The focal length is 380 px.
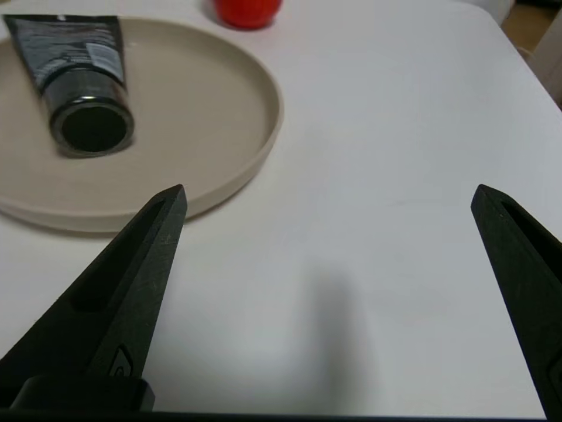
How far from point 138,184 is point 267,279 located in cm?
10.3

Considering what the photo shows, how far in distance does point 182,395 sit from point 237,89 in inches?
9.36

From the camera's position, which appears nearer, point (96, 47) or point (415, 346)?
point (415, 346)

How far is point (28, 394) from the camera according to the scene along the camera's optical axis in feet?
0.200

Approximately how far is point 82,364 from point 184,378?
4.88 inches

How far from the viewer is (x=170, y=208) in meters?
0.113

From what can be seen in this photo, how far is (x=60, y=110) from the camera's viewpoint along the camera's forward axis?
21.8cm

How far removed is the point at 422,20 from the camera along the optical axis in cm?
49.3

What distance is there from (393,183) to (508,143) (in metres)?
0.144

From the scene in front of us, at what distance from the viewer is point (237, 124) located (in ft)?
0.966

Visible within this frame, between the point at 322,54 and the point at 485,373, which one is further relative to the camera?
the point at 322,54

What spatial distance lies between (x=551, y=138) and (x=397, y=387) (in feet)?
1.019

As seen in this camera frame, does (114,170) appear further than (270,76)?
No

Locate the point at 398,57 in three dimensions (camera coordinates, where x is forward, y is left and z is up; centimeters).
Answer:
(41.7, -13.0, 16.9)

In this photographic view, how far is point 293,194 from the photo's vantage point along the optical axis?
10.39 inches

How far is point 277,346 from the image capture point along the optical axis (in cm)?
19.6

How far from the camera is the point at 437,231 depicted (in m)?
0.262

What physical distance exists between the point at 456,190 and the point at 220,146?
0.601 ft

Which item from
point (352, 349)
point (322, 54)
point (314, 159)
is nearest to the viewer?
point (352, 349)

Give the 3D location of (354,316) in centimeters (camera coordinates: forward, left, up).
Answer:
(21.3, -4.1, -5.9)

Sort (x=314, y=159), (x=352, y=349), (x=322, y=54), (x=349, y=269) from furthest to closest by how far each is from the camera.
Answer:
(x=322, y=54), (x=314, y=159), (x=349, y=269), (x=352, y=349)

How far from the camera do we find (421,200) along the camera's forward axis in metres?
0.279

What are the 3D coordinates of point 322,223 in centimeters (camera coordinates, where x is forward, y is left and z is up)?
(25.1, -2.7, -0.8)
